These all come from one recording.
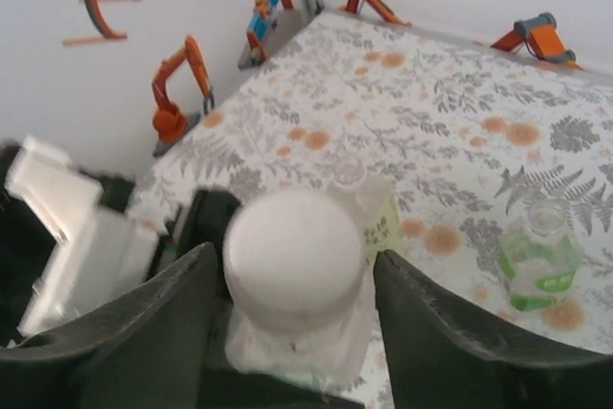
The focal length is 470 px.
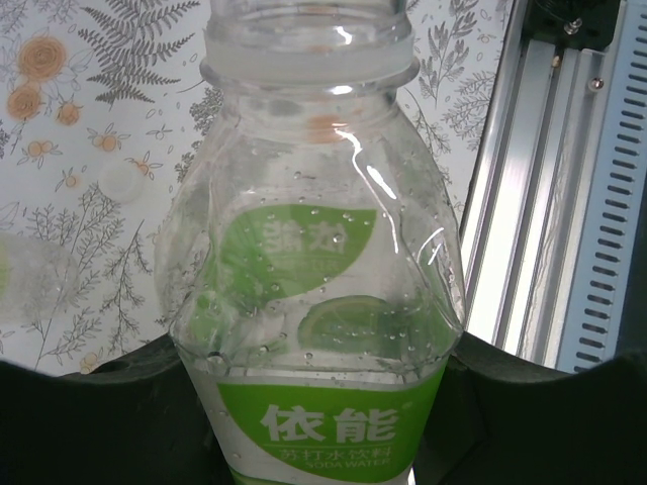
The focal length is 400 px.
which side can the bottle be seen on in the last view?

left

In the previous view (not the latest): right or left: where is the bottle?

right

